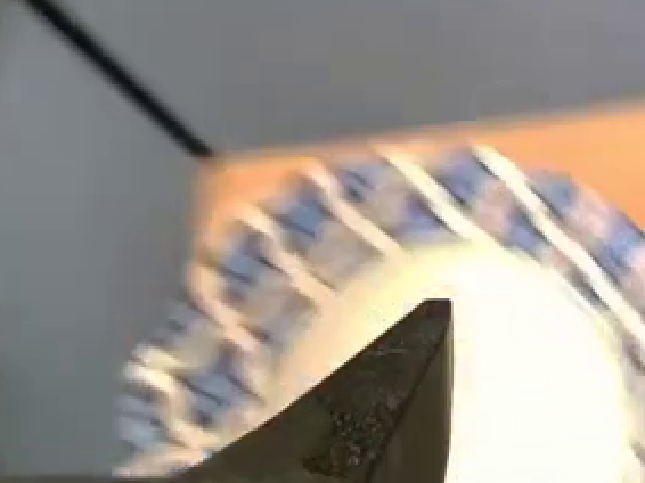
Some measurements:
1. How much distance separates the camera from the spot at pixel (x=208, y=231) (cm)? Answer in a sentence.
The spot at pixel (x=208, y=231) has a depth from the camera of 40.8 cm.
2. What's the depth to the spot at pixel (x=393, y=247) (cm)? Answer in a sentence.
The estimated depth of the spot at pixel (x=393, y=247) from the camera is 28.5 cm.
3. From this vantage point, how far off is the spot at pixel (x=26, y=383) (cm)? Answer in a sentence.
The spot at pixel (x=26, y=383) lies at roughly 41.2 cm from the camera.
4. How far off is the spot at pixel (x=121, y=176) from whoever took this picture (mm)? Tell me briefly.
The depth of the spot at pixel (x=121, y=176) is 444 mm.
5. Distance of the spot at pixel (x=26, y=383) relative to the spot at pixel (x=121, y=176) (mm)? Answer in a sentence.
The spot at pixel (x=121, y=176) and the spot at pixel (x=26, y=383) sit about 117 mm from each other.
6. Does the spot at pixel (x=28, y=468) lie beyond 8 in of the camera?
yes
